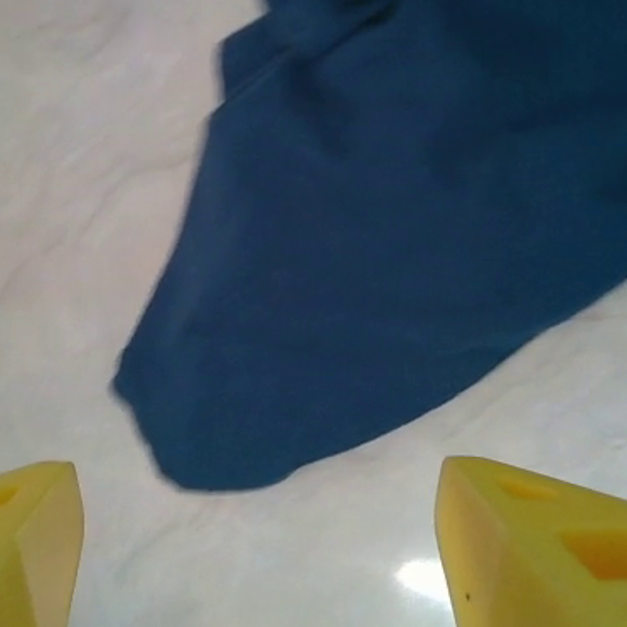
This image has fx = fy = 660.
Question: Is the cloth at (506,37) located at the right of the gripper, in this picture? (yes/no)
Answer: yes

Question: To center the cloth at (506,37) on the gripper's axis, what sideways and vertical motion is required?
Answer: 8.9 cm to the right and 3.5 cm up

